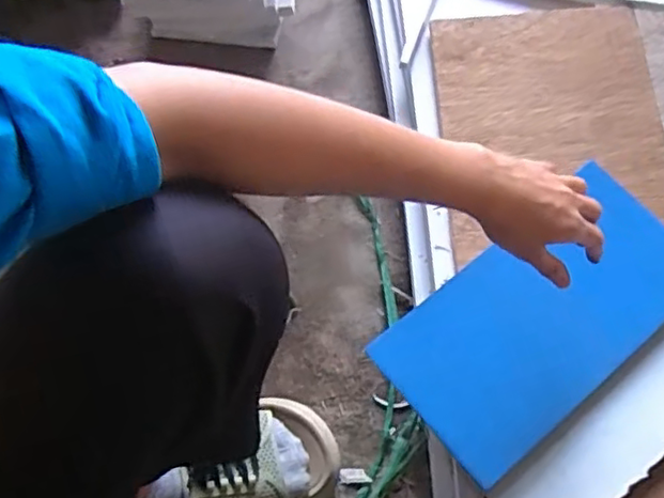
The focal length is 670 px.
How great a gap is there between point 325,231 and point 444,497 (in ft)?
0.997

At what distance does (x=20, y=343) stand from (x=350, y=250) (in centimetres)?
39.8

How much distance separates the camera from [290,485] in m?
0.592

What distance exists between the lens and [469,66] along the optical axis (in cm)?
70.7

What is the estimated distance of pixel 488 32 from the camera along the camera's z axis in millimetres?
719

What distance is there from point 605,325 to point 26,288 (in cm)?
44.6

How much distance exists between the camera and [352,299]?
703 mm

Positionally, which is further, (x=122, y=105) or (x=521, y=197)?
(x=521, y=197)

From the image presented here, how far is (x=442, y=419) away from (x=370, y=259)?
0.218m

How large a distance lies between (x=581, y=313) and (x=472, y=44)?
0.321m

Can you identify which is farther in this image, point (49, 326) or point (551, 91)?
point (551, 91)

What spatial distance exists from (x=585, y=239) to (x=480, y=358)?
0.151m

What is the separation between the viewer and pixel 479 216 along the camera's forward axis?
0.435 metres

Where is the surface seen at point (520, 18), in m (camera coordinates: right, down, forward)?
(0.206, -0.252, 0.721)

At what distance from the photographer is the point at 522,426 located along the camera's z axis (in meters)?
0.542

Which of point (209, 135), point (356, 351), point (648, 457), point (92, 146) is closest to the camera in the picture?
point (92, 146)

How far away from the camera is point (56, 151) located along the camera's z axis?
261 millimetres

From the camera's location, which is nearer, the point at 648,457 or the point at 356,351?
the point at 648,457

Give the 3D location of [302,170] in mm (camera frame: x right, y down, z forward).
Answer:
(-15, -40, 346)

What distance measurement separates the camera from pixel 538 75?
2.287 ft

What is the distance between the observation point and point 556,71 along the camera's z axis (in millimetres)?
698

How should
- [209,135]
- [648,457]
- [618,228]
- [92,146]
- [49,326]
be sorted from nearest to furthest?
1. [92,146]
2. [209,135]
3. [49,326]
4. [648,457]
5. [618,228]

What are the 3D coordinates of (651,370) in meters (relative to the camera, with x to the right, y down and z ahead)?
(0.273, 0.104, 0.556)
